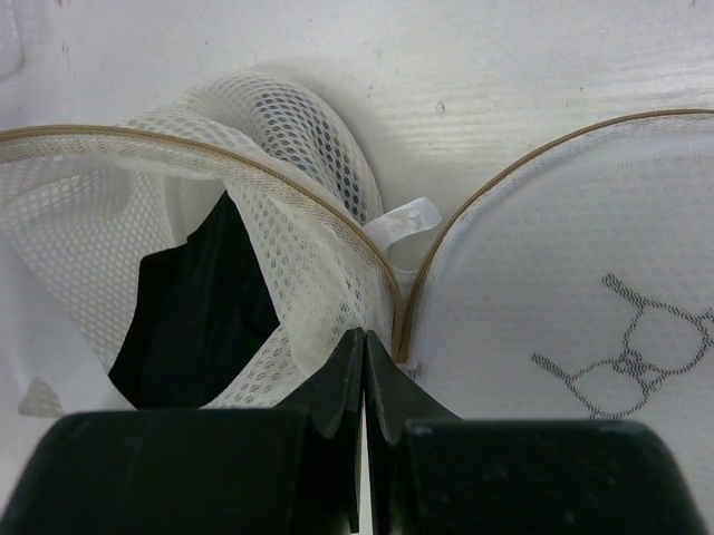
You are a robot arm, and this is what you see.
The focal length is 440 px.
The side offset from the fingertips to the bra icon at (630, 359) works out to 9.0 cm to the right.
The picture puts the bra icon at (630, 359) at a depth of 14.6 cm.
